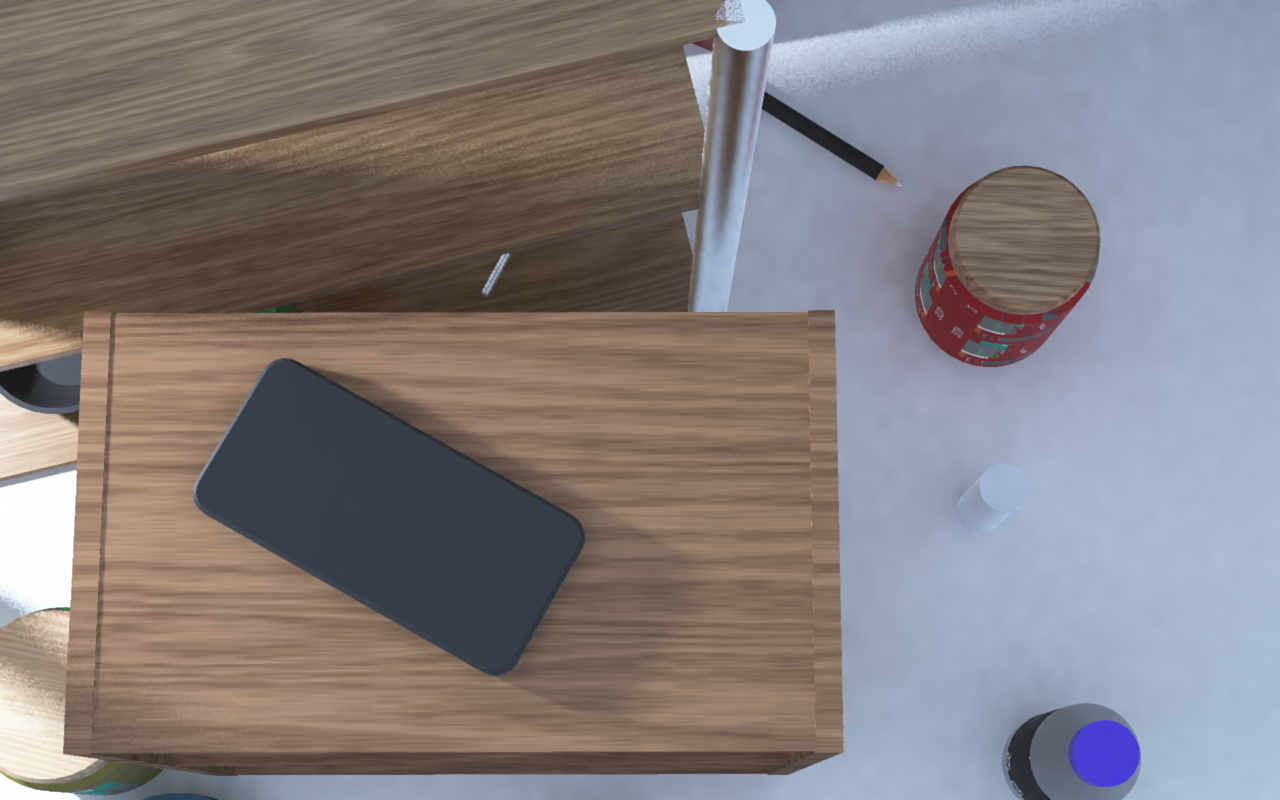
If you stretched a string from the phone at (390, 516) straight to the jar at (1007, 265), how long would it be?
367mm
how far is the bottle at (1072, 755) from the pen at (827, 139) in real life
370mm
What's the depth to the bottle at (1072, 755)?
1008mm
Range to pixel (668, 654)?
840mm
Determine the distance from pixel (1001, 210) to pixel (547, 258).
253mm
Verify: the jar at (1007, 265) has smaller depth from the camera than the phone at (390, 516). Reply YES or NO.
NO
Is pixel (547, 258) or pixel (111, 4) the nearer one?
pixel (111, 4)
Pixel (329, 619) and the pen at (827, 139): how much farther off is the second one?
354mm
